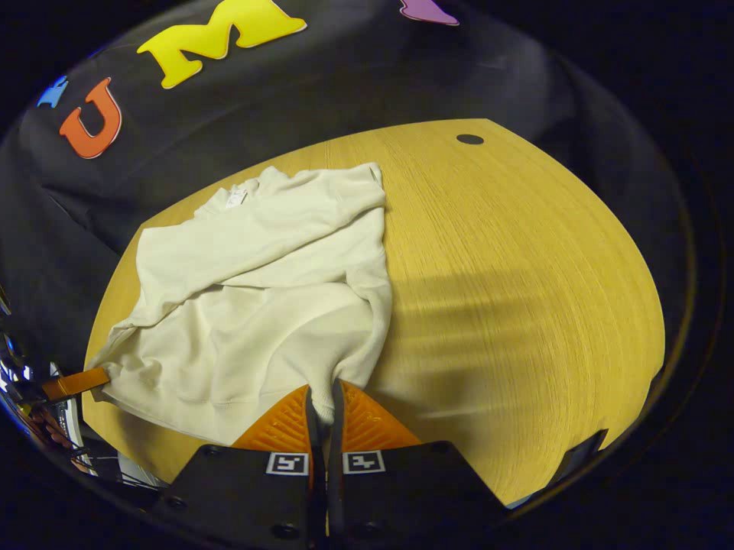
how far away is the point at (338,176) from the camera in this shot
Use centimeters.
35.1 cm
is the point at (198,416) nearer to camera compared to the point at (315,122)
yes
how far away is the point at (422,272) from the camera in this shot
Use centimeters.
24.6 cm
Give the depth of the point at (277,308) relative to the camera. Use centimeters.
22.3 cm
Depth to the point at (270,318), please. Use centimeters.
21.8 cm
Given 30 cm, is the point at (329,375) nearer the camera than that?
yes
